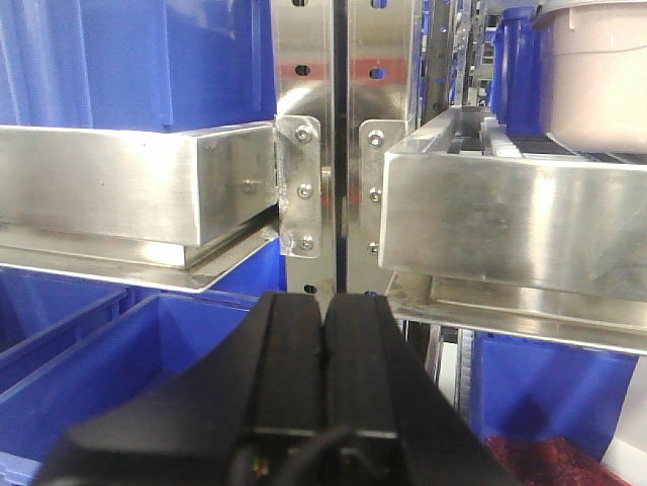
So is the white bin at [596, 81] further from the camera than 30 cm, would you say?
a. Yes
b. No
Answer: a
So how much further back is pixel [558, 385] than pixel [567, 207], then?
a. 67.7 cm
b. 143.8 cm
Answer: a
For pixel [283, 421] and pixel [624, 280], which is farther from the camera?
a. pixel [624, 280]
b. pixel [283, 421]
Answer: a
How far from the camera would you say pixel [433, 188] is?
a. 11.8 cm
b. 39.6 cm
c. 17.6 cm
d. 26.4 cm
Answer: d
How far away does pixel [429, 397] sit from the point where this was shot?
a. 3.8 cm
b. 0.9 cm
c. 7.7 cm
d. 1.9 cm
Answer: c
